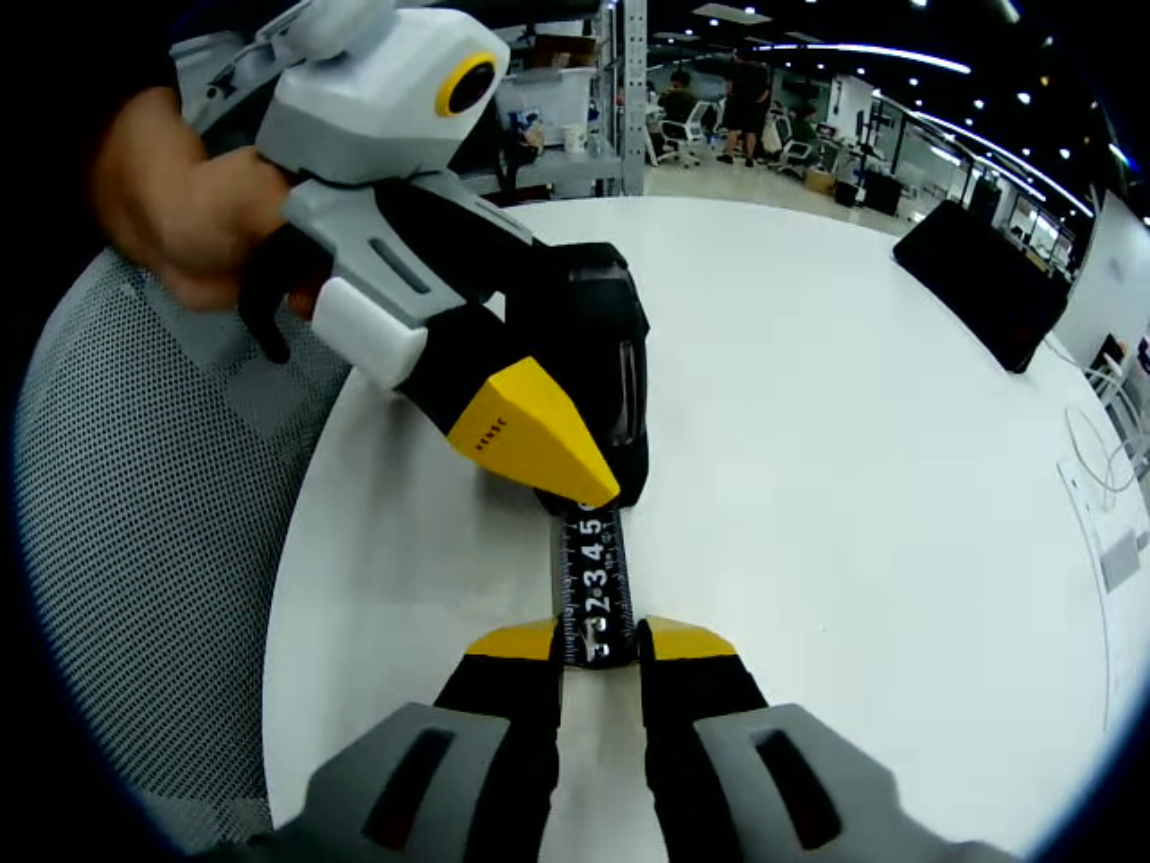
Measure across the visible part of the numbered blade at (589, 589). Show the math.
Real size ≈ 2.2 cm
Edge pixels: (561, 589), (628, 589)
Apparent size = 628 − 561 = 67 px
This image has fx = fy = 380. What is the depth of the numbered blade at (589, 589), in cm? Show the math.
Depth = focal length × real size / apparent size = 380 × 2.2 / 67 = 12.5 cm
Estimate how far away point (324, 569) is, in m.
0.135
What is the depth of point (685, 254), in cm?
29.3
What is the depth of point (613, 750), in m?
0.095
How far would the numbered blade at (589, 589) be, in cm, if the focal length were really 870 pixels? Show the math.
Depth = focal length × real size / apparent size = 870 × 2.2 / 67 = 28.6 cm
